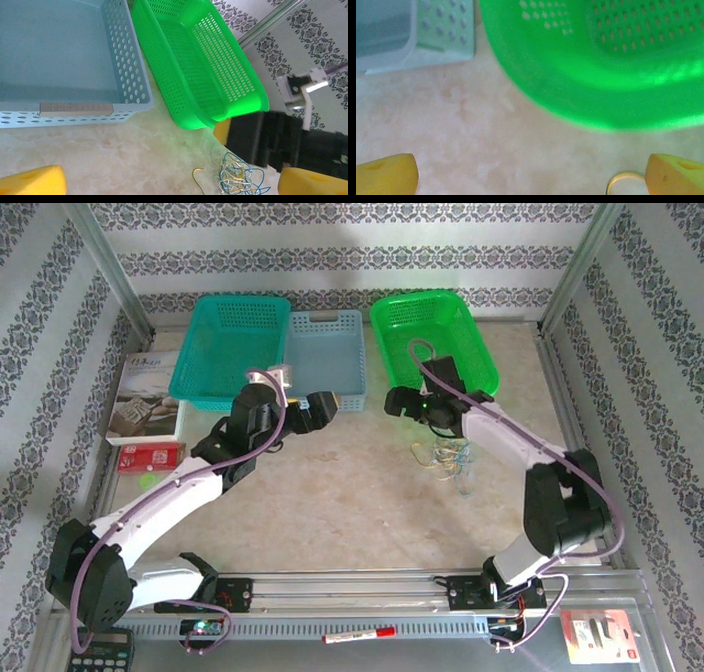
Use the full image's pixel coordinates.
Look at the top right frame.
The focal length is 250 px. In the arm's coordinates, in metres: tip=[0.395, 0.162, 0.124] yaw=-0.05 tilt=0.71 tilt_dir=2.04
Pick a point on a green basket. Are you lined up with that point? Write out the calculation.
Green basket: at (614, 44)
Where the gripper would land if lowered straight down: (587, 136)
Offset right in the image ≈ 0.024 m
Offset up in the image ≈ 0.070 m
Image right, in the arm's axes = (cos(yaw), sin(yaw)) = (cos(-0.05), sin(-0.05)) = (0.999, -0.050)
Image up, in the arm's axes = (-sin(yaw), cos(yaw)) = (0.050, 0.999)
Move = offset right · image right + offset up · image up = 0.024 · (0.999, -0.050) + 0.070 · (0.050, 0.999) = (0.027, 0.069) m
Goal = tip + move = (0.395, 0.162) + (0.027, 0.069) = (0.422, 0.231) m
Length of the move = √(0.027² + 0.069²) = 0.074 m
Lined up (within 0.02 m)? 0.074 ≥ 0.02, so no
